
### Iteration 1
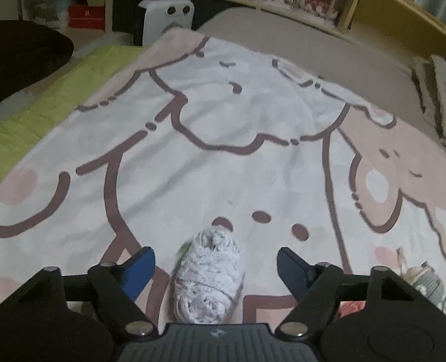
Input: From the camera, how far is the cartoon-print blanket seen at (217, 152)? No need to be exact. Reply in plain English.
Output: That's 30 centimetres.
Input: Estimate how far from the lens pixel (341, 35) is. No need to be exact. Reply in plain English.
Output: The camera is 84 centimetres from pixel (341, 35).

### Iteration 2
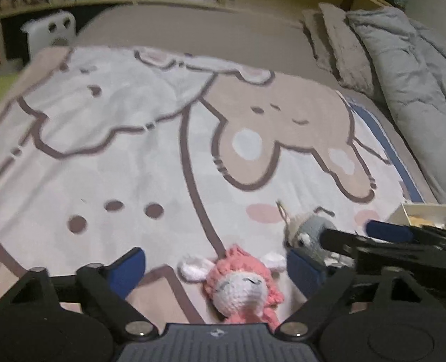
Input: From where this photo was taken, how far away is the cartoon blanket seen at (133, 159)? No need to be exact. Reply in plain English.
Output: The camera is 31 centimetres from the cartoon blanket seen at (133, 159).
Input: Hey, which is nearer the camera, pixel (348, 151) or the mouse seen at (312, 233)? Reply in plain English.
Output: The mouse seen at (312, 233) is closer.
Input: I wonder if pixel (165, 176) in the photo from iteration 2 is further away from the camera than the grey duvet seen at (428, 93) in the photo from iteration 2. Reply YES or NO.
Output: NO
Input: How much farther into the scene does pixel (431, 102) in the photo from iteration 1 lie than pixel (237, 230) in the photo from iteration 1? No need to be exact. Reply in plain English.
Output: Pixel (431, 102) in the photo from iteration 1 sits 43 centimetres further back.
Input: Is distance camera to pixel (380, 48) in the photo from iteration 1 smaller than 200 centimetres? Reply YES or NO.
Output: YES
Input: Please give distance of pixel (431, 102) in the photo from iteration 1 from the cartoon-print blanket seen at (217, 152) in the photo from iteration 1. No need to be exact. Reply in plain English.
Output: roughly 85 centimetres
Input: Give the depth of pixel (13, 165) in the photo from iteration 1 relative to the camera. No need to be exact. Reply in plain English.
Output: 37 centimetres.
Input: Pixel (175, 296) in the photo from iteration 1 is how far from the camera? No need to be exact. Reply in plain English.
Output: Pixel (175, 296) in the photo from iteration 1 sits about 16 centimetres away.
